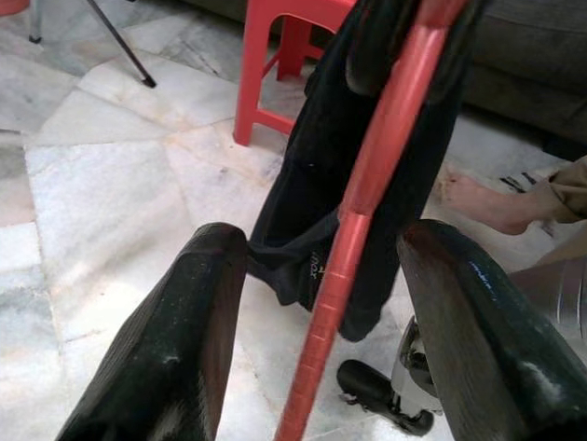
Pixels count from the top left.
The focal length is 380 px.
**Question:** Depth of the bar at (370, 182) from the viewer?
A. 116 mm
B. 177 mm
C. 76 mm
D. 270 mm
**Answer:** A

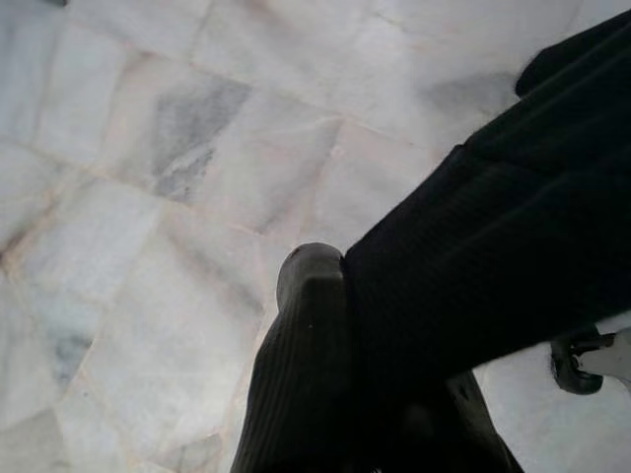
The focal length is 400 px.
**Question:** Depth of the marble floor at (148, 197) from the viewer?
A. 722 mm
B. 1462 mm
**Answer:** A

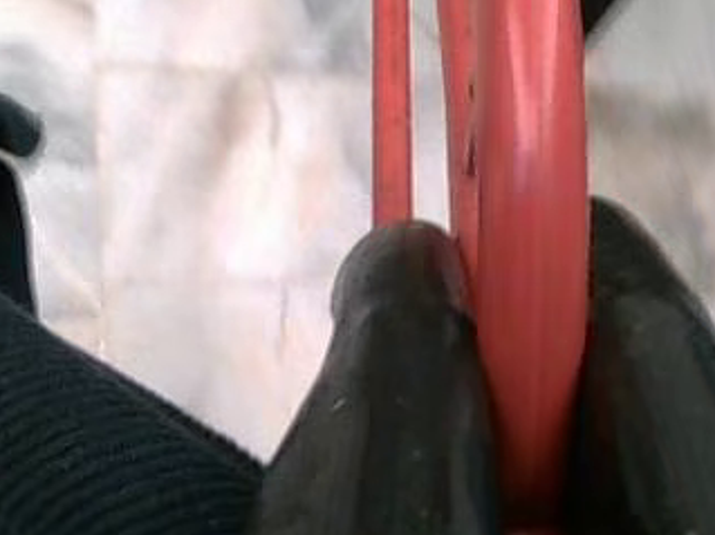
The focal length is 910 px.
**Question:** Depth of pixel (686, 180) from the viewer?
A. 1144 mm
B. 766 mm
**Answer:** A

